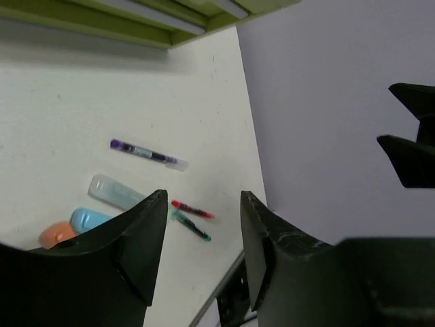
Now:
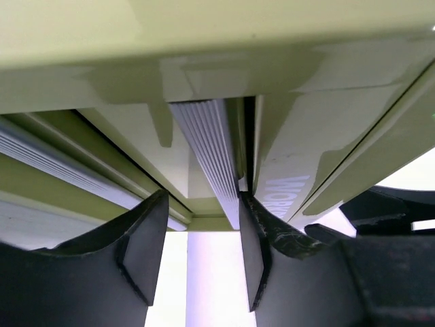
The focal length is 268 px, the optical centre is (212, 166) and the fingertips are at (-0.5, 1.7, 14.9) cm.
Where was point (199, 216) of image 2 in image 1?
[211, 17]
